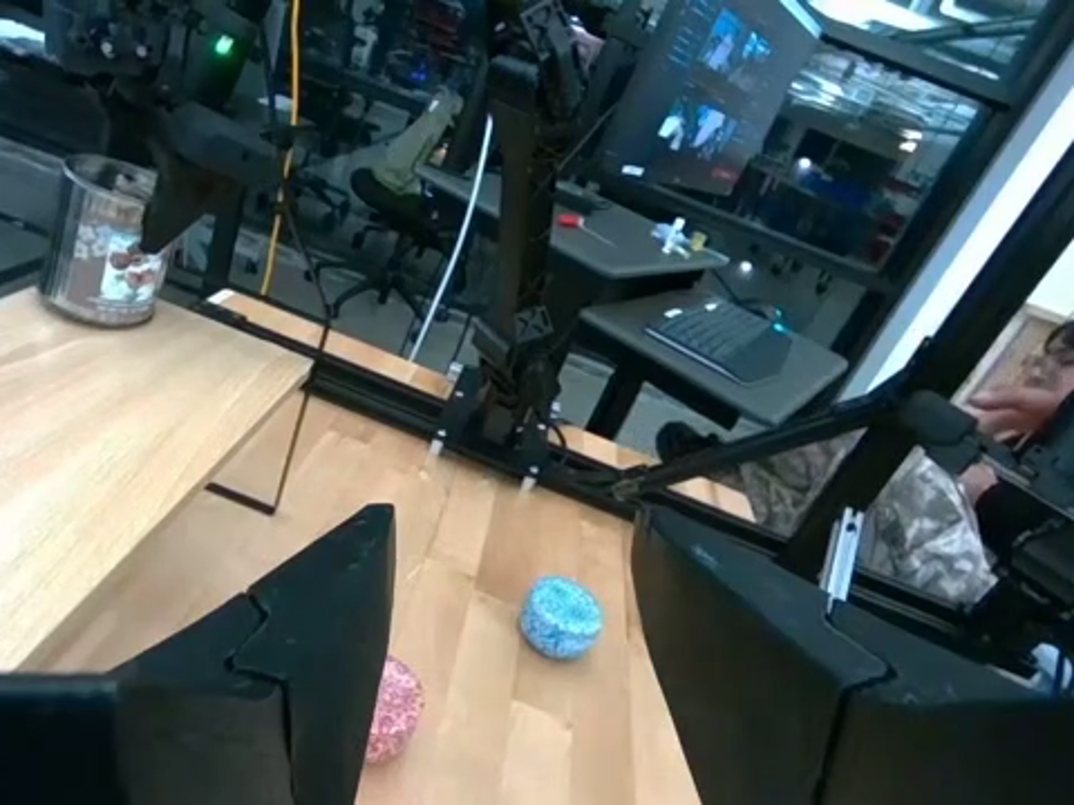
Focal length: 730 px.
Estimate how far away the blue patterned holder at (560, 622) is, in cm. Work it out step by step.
True size ≈ 6.1 cm
Edges: (532, 591), (589, 648)
Apparent size = √((589 - 532)² + (648 - 591)²) = 81 px
Distance from the camera = focal length × true size / apparent size = 730 × 6.1 / 81 = 55.0 cm
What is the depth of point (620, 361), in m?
1.187
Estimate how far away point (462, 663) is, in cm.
53.8
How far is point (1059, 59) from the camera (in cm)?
306.0
